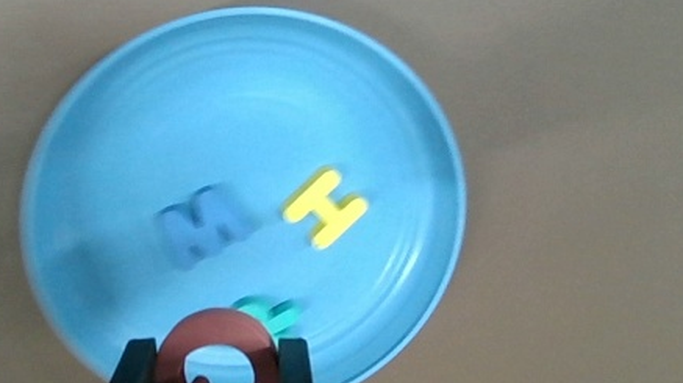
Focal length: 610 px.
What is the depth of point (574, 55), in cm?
29.0
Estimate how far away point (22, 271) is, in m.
0.290
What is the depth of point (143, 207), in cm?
28.1
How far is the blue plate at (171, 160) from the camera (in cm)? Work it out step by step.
Physical span: about 19.5 cm
Opposite edges: (25, 180), (463, 214)
Span in pixels = sqrt((463 - 25)^2 + (214 - 180)^2) = 439 px
Depth = focal length * physical span / span in pixels = 610 * 19.5 / 439 = 27.1 cm
